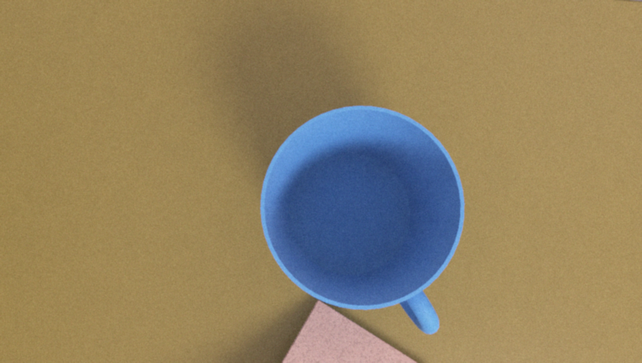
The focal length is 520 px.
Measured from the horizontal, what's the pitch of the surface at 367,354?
22 degrees.
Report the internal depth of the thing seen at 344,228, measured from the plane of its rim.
9.9 centimetres.
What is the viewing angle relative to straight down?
6 degrees.
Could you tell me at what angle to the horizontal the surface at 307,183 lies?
0 degrees.
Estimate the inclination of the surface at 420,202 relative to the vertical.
5 degrees.
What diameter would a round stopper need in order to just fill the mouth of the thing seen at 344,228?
9.4 centimetres.
